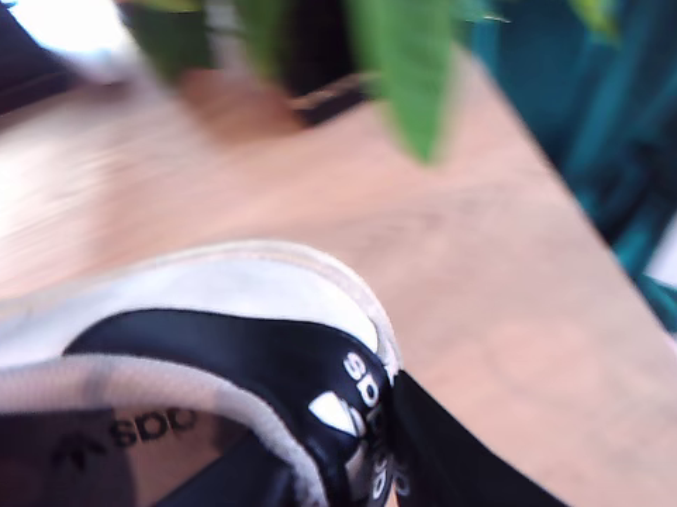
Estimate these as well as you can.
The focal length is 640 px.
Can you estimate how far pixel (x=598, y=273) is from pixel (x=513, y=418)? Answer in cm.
11.3 cm.

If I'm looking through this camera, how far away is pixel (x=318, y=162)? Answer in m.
0.488 m.

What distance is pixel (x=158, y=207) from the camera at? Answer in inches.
19.5 in.

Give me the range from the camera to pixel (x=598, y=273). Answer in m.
0.427 m.

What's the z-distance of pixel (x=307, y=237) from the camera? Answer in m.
0.469 m.

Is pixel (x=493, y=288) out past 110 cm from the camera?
No.

